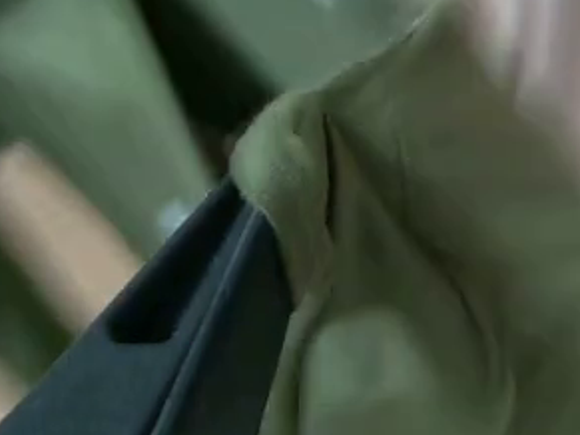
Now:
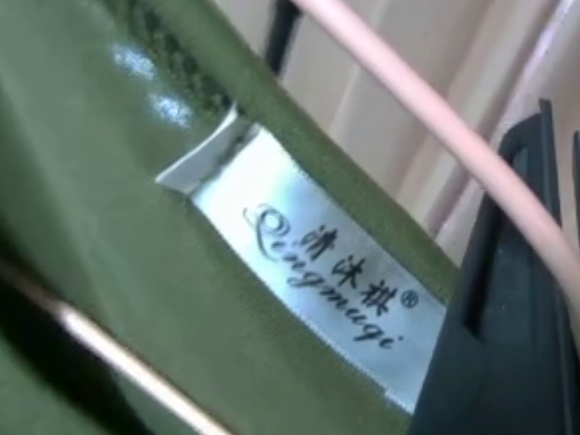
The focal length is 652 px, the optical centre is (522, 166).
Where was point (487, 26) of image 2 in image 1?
out of view
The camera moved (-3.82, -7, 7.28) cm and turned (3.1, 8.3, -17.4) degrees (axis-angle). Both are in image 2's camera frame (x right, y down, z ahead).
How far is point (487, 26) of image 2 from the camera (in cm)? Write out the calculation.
Same point in image 1: out of view, so can't triangulate
Depth: about 66.3 cm
